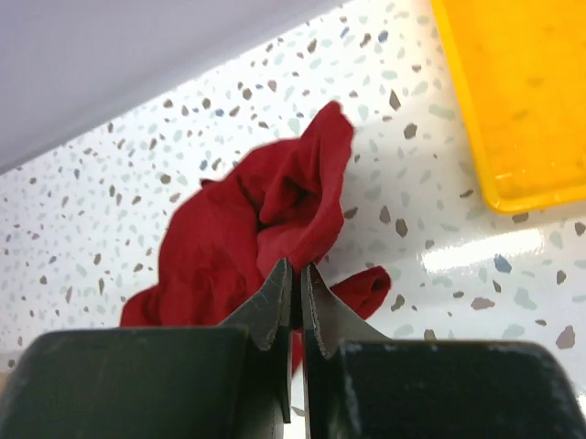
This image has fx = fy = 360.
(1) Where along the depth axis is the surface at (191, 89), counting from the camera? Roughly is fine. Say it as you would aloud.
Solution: Fifty-six centimetres.
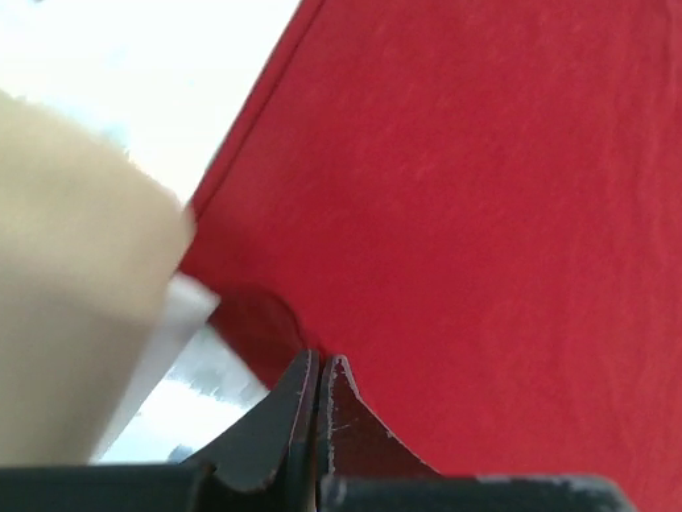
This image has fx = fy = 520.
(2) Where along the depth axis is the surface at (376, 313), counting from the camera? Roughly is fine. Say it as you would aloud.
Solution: Twenty-four centimetres.
